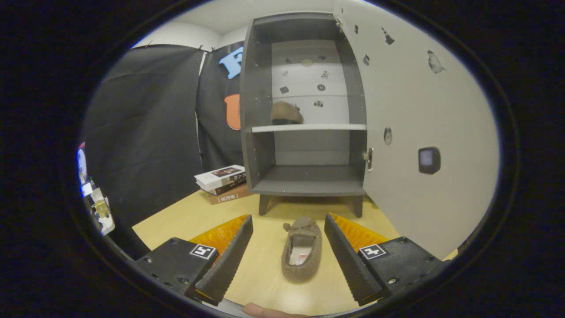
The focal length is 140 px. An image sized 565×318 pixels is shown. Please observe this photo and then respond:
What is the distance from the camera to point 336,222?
0.12 meters

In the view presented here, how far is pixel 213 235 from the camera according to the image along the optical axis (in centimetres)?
8.8

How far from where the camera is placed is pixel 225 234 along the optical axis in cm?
9.7

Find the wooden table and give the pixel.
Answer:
[186,216]

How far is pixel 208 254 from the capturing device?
0.179ft

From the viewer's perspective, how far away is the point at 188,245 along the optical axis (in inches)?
2.26

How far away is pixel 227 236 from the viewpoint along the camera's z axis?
0.312ft

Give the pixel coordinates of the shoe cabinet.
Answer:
(304, 115)

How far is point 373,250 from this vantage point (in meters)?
0.06

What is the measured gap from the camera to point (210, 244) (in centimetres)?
7.5

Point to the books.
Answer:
(223, 183)
